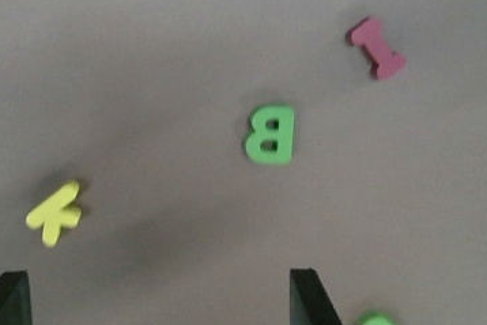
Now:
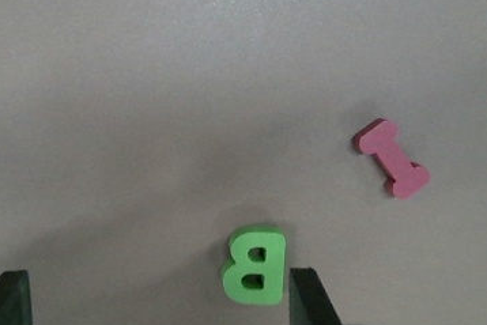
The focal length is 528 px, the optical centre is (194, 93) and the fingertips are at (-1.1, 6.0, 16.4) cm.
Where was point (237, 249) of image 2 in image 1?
[256, 121]
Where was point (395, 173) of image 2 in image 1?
[379, 60]
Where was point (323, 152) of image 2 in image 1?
[321, 45]
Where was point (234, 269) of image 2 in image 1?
[254, 137]
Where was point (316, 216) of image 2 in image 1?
[317, 95]
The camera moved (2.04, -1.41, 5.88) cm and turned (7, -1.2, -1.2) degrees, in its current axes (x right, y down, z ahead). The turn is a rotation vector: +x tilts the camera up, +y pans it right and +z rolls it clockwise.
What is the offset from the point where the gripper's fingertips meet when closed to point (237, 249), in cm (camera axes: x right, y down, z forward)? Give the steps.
In image 1: (256, 121)
Lens distortion: small
Corrected for the turn = (256, 121) rotated by (-7, 1.2, 1.2) degrees = (267, 188)
Disparity in y = 188 - 249 = -61 px
Pixels from centre = 188 - 93 = 95 px
Depth = (focal length * move down - pixels from centre * move ahead) / disparity = (528 * (-1.41) - 95 * 5.88) / (-61) = (-744.48 - 558.6) / (-61) = -1303.08 / (-61) = 21.4 cm
Right of the camera = (x - centre x) * depth / focal length = (237 - 194) * 21.4 / 528 = 1.7 cm
Down from the camera = (y - centre y) * depth / focal length = (249 - 93) * 21.4 / 528 = 6.3 cm
Offset = (right, down, depth) - fingertips = (1.7, 6.3, 21.4) - (-1.1, 6.0, 16.4) = (2.8, 0.3, 5.0) cm
Would closing now pinch that exact spot? no
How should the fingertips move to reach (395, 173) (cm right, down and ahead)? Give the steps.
In image 1: (379, 60)
Lens distortion: small
Corrected for the turn = (379, 60) rotated by (-7, 1.2, 1.2) degrees = (392, 129)
Disparity in y = 129 - 173 = -44 px
Pixels from centre = 129 - 93 = 36 px
Depth = (focal length * move down - pixels from centre * move ahead) / disparity = (528 * (-1.41) - 36 * 5.88) / (-44) = (-744.48 - 211.68) / (-44) = -956.16 / (-44) = 21.7 cm
Right of the camera = (x - centre x) * depth / focal length = (395 - 194) * 21.7 / 528 = 8.3 cm
Down from the camera = (y - centre y) * depth / focal length = (173 - 93) * 21.7 / 528 = 3.3 cm
Offset = (right, down, depth) - fingertips = (8.3, 3.3, 21.7) - (-1.1, 6.0, 16.4) = (9.4, -2.7, 5.3) cm
Would closing now pinch that exact spot? no
